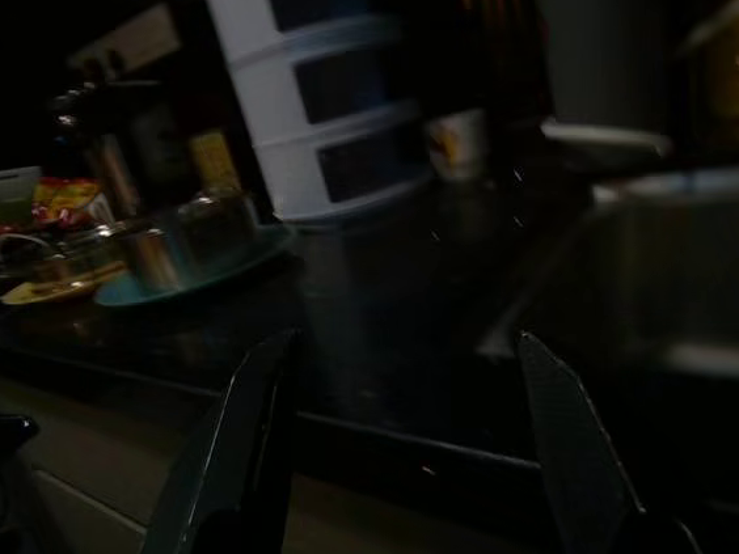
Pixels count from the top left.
**Question:** Can you tell how far the point at 91,498 is from the camera?
**Answer:** 65.7 cm

**Question:** Can you tell how far the point at 607,114 is from the camera?
**Answer:** 53.9 cm

**Question:** Can you tell how far the point at 697,92 is from the camera?
**Answer:** 55.3 cm

**Question:** Can you tell how far the point at 286,258 is from the camera?
**Answer:** 55.7 cm

**Question:** Can you tell how far the point at 269,182 is from the camera?
**Answer:** 70.8 cm

**Question:** Can you tell how far the point at 172,159 is from the camera?
**Answer:** 92.0 cm

**Question:** i need the depth for the point at 201,396
**Answer:** 31.0 cm

**Question:** Tell me the distance between the point at 269,182 and the point at 607,114.
**Answer:** 41.3 cm

